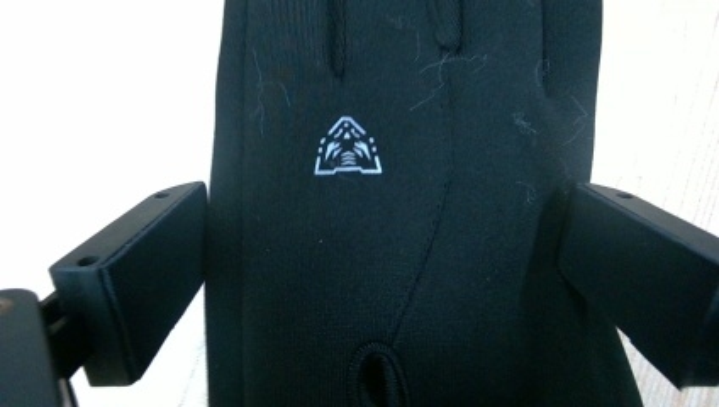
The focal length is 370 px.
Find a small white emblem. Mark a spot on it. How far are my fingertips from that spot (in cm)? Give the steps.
Where the fingertips would meet: pixel (392, 210), depth ≈ 11.2 cm
Small white emblem: pixel (348, 148), depth ≈ 9.2 cm
Ahead = object depth - fingertip depth = 9.2 - 11.2 = -2.0 cm
Right of the fingertips ≈ -1.3 cm
Down from the fingertips ≈ -1.6 cm
Straight-line distance = √(ahead² + right² + down²) = √((-2.0)² + (-1.3)² + (-1.6)²) = 2.9 cm
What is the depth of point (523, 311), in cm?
9.0
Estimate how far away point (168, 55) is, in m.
0.12
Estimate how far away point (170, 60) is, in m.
0.12
